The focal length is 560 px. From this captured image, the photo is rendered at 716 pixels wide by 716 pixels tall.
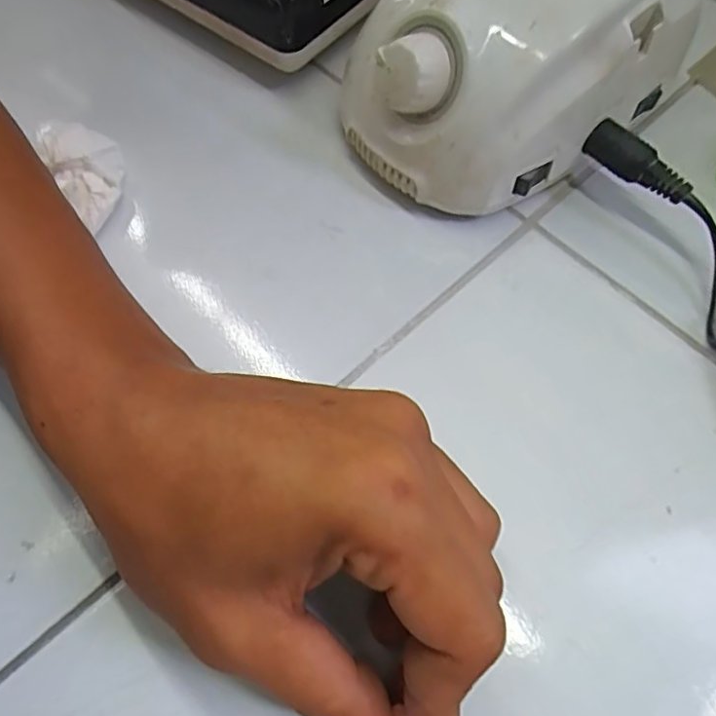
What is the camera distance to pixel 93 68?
1.255 ft

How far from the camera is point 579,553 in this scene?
0.674ft

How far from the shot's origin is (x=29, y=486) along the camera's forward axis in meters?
0.205

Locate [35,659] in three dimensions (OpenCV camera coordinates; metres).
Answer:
(-0.110, 0.103, 0.181)

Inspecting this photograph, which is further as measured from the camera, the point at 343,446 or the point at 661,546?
the point at 661,546

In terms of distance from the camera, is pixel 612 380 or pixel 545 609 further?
pixel 612 380

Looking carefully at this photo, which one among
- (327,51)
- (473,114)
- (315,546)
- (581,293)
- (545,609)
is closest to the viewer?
(315,546)

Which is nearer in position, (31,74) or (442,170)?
(442,170)

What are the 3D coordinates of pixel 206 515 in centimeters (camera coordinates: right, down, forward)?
(-3.8, 3.9, 13.5)

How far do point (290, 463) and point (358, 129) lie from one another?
0.591 feet

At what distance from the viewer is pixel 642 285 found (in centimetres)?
25.6

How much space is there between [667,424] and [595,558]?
61 mm

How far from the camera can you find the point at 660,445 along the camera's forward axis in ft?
0.730

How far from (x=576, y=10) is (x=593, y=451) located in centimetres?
16.3

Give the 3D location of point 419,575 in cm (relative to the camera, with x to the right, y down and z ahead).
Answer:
(1.4, 5.1, 13.3)

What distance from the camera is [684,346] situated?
9.60 inches

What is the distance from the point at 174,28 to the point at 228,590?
0.310m

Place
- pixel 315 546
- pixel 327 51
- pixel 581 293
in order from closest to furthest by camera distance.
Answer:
pixel 315 546, pixel 581 293, pixel 327 51

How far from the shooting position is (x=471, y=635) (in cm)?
13.7

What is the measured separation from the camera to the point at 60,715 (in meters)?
0.176

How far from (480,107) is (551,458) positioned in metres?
0.136

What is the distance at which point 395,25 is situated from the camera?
0.229 metres

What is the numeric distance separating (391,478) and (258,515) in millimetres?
33
